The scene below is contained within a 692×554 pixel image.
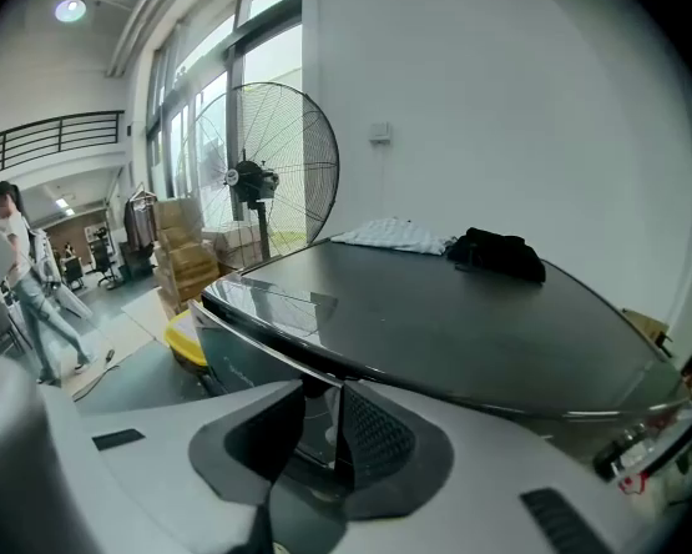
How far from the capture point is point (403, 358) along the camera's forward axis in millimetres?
110

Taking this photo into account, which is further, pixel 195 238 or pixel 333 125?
pixel 195 238

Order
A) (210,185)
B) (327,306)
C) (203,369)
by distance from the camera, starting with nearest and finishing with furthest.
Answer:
(327,306) < (203,369) < (210,185)

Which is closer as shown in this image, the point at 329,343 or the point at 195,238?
the point at 329,343

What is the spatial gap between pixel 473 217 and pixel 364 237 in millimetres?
575

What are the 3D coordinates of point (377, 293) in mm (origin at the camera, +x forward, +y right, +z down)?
(163, 27, 15)

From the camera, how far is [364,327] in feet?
0.474

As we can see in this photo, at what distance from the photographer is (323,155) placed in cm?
58.4

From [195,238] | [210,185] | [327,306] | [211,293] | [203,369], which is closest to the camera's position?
[327,306]

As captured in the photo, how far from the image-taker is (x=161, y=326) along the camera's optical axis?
50.61 inches

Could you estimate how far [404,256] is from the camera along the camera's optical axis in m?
0.321

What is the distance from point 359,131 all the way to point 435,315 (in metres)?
0.867

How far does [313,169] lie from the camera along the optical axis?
0.618 meters

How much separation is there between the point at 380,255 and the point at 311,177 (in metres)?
0.484

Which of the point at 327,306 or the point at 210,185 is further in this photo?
the point at 210,185

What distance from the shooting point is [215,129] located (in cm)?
136.8

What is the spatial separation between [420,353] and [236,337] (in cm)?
14.3

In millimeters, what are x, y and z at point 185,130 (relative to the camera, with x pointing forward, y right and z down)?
(1481, -1919, -1856)

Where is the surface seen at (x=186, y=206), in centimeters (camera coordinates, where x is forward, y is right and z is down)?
(78.9, -86.6, -40.1)

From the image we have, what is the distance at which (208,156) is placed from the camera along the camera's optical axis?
150.5 centimetres

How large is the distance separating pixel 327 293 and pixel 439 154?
2.599 feet

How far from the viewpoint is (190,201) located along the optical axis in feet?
2.634

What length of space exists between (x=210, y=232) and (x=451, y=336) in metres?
1.234
